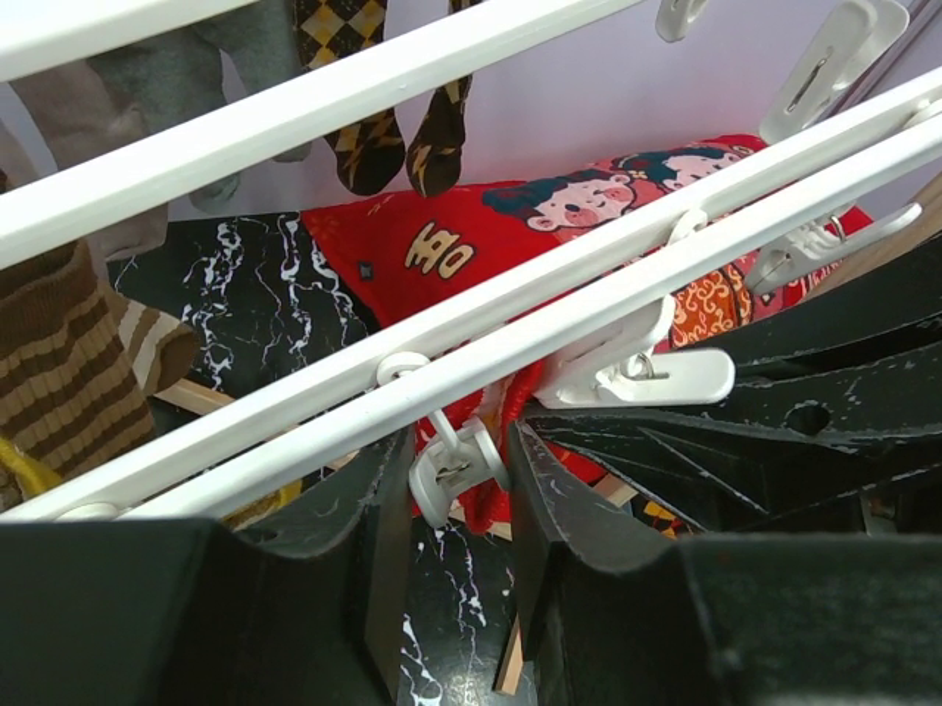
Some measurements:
If a vertical crop line were drawn between the argyle sock at (x=334, y=28) and the small white clip at (x=607, y=364), which side, left or right, should you keep to retain the argyle sock at (x=334, y=28)?
(A) left
(B) right
(A) left
Moving at the same steady speed straight from the camera, which could the gripper reach first, the small white clip at (x=607, y=364) or the argyle sock at (x=334, y=28)?
(A) the argyle sock
(B) the small white clip
(B) the small white clip
Wiping the photo from its right edge toward its left edge, which gets reached sooner, the argyle sock at (x=334, y=28) or the small white clip at (x=607, y=364)?
(A) the small white clip
(B) the argyle sock
(A) the small white clip
